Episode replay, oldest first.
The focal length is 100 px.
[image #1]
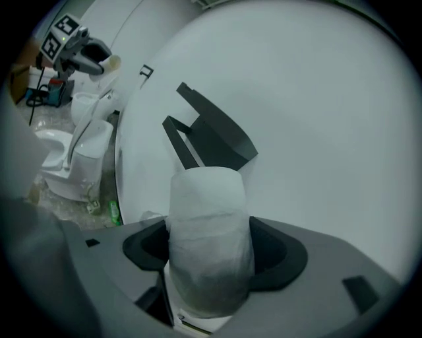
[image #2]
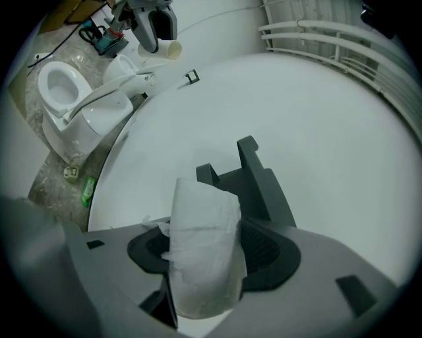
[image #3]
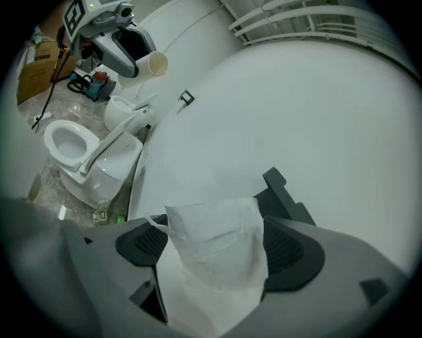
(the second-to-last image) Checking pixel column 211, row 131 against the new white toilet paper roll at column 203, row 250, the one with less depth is the new white toilet paper roll at column 203, row 250.
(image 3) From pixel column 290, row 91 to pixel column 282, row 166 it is 316 millimeters.
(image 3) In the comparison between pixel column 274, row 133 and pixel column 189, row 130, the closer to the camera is pixel column 274, row 133.
